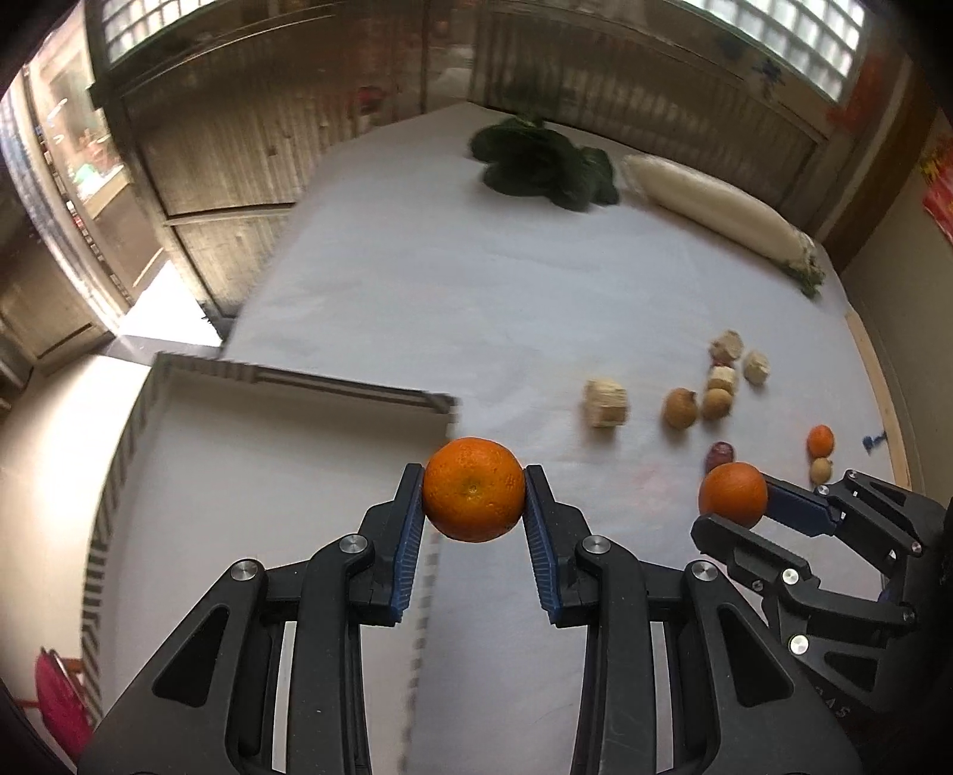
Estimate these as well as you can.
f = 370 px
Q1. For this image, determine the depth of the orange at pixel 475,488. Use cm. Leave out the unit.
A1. 10.7

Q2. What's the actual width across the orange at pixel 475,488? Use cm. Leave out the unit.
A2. 3.2

